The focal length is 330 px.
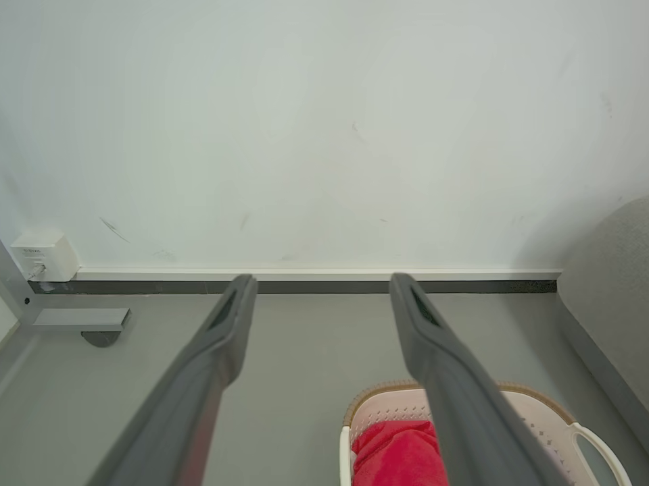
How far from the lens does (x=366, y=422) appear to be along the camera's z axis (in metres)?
0.436

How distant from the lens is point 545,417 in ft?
1.358

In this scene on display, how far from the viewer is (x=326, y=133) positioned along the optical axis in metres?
0.568

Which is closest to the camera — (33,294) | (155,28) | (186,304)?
(155,28)

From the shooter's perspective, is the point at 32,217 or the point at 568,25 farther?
the point at 32,217

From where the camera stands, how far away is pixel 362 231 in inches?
27.04

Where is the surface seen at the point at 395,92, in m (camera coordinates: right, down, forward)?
(0.113, -0.241, 0.539)

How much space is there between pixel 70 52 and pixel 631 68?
2.877 feet

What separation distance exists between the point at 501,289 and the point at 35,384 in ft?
3.228

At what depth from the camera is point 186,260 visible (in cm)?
70.2

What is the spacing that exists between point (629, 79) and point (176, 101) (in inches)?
29.16

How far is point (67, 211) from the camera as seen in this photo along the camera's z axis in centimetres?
62.0

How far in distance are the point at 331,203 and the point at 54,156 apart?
1.643ft

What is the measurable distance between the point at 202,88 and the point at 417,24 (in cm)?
33.5

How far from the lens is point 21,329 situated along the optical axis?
0.559m

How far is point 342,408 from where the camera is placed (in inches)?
21.54

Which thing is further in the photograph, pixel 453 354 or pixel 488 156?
pixel 488 156

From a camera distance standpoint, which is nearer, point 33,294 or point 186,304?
point 33,294

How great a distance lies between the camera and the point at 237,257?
706 mm

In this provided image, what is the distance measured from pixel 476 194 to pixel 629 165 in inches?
11.60

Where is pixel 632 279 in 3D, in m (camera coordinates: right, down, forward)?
(0.466, 0.056, 0.493)

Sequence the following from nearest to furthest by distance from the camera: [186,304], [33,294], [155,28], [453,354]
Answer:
[453,354] → [155,28] → [33,294] → [186,304]

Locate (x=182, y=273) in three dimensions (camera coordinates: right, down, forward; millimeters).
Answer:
(-309, 66, 710)
